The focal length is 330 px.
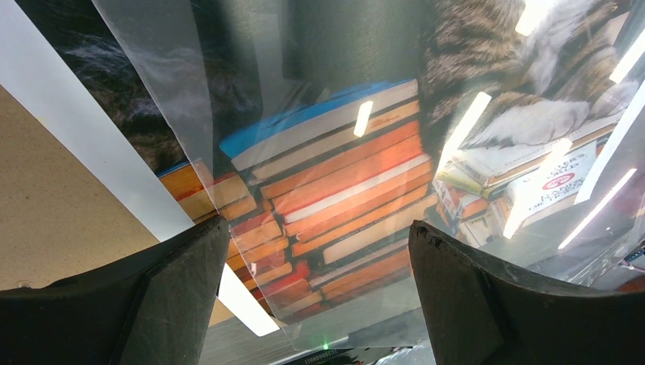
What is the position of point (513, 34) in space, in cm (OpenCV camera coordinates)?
(8.1, -6.3, 13.8)

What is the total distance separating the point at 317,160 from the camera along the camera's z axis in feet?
0.483

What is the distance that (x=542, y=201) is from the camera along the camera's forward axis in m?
0.259

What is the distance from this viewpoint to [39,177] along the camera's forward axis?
108 millimetres

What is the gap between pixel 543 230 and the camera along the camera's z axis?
300 mm

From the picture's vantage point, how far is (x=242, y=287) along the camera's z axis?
0.193 meters

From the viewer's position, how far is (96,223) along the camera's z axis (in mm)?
128

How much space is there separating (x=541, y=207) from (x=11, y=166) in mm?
320

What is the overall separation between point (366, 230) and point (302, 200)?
0.056 metres

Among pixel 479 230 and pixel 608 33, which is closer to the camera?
pixel 608 33

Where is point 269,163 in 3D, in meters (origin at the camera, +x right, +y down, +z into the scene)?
(-0.022, -0.008, 0.139)

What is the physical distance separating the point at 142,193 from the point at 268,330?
0.529ft

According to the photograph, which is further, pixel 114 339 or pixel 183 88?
pixel 183 88

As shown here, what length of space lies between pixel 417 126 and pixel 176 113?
10.4 centimetres

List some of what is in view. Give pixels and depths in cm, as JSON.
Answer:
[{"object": "book stacks", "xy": [335, 191], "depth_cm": 16.5}]

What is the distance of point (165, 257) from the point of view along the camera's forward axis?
0.094m

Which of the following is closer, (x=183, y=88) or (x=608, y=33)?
(x=183, y=88)

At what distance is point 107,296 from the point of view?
0.068 metres
